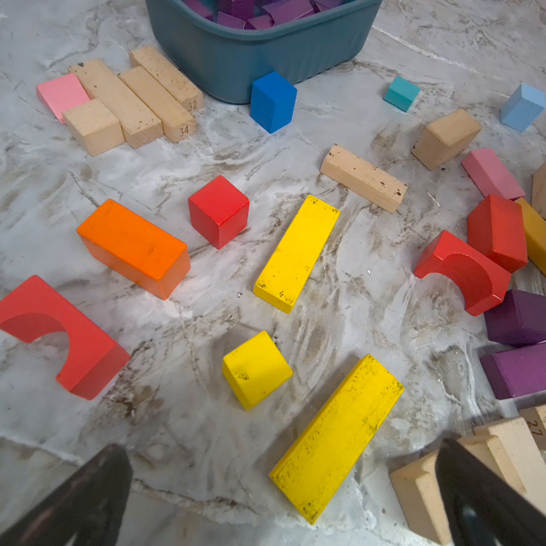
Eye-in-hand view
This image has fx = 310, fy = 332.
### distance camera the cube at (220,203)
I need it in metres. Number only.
0.200

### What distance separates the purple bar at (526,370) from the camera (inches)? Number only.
8.2

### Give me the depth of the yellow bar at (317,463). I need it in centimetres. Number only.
16.0

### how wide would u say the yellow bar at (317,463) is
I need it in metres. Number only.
0.031

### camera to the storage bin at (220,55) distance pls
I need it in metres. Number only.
0.241

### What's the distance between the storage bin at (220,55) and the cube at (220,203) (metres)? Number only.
0.127

